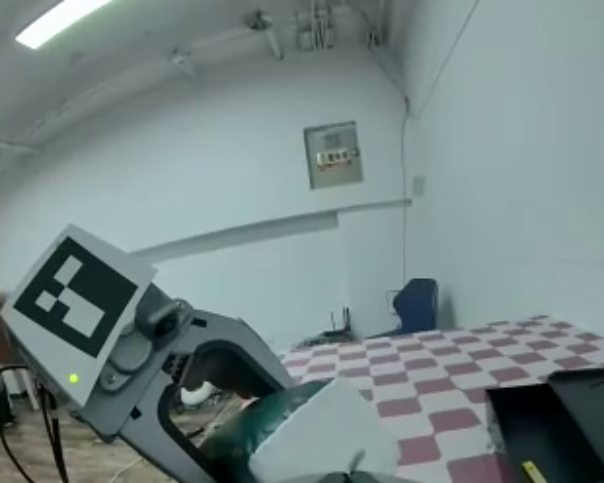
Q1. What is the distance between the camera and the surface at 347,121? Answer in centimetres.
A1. Approximately 272.2 centimetres.

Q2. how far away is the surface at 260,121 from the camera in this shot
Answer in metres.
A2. Close to 2.850 metres.

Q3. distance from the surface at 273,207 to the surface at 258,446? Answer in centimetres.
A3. Best guess: 272.2 centimetres.

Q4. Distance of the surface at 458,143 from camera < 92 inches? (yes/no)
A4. Yes.

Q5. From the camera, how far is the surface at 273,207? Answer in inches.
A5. 110.3 inches or so.

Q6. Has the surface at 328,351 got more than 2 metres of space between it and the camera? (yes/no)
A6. No.

